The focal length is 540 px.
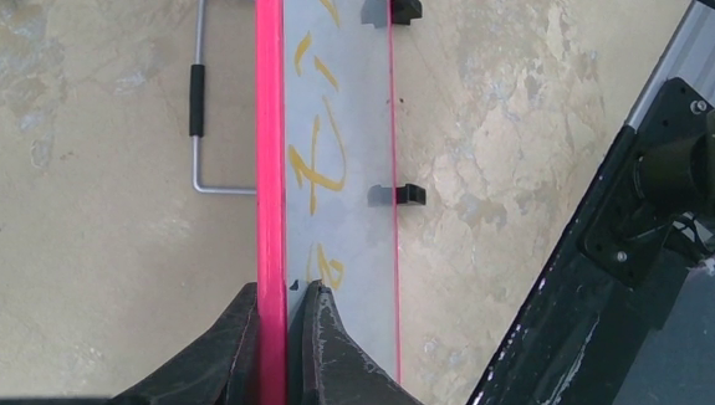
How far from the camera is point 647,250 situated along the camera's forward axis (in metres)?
0.48

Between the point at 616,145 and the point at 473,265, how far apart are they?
0.18m

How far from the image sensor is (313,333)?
10.6 cm

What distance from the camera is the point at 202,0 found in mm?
391

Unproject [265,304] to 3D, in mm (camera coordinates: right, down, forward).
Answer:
(-20, 22, 114)

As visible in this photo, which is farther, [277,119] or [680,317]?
[680,317]

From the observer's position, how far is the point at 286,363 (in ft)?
0.36

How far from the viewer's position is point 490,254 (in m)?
0.45

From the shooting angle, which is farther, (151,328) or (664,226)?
(664,226)

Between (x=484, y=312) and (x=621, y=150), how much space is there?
0.658 ft

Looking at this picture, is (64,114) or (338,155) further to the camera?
(64,114)

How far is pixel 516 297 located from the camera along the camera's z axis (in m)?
0.46

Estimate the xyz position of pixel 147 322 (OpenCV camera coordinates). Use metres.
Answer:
(-0.146, 0.083, 0.359)

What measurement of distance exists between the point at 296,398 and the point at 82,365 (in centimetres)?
29.6

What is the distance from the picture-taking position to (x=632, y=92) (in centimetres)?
51.7

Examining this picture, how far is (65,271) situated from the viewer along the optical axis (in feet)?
1.13

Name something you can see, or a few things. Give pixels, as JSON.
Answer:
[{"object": "wire handle", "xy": [197, 101]}]

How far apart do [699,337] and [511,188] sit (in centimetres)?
23.0
